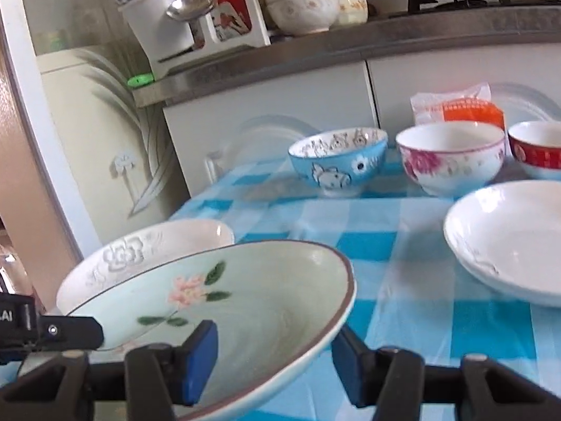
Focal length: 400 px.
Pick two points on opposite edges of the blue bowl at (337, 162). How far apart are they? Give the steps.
True size ≈ 10.2 cm
Edge pixels: (295, 169), (384, 157)
Size in the image = √((384 - 295)² + (169 - 157)²) = 90 px
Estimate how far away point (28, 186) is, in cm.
58.1
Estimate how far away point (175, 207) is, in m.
0.870
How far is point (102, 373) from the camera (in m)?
0.084
